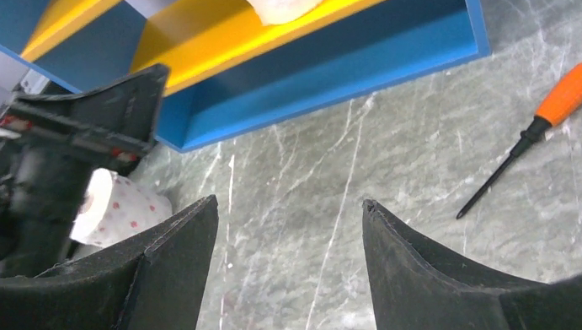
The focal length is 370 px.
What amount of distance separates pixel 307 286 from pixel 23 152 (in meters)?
0.304

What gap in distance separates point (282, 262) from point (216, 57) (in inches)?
10.48

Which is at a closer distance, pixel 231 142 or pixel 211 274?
pixel 211 274

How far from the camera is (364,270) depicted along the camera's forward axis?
39.0cm

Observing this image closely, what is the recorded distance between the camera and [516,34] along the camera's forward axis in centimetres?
40.3

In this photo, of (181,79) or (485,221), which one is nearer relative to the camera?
(485,221)

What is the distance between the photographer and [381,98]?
471 mm

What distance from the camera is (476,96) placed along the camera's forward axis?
1.313 feet

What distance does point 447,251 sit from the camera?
0.294ft

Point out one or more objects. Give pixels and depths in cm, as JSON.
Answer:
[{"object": "orange-handled screwdriver", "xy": [527, 136], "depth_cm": 33.9}]

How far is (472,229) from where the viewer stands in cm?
34.7

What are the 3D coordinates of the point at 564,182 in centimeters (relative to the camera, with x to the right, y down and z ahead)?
(24.7, 1.6, 32.0)

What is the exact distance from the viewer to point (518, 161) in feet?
1.142

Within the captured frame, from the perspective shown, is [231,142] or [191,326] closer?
[191,326]

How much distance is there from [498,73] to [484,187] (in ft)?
0.455

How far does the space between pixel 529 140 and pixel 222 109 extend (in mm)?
460

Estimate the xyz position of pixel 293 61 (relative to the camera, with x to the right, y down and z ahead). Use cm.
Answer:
(0.4, -16.6, 58.5)

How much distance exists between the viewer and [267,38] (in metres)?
0.414
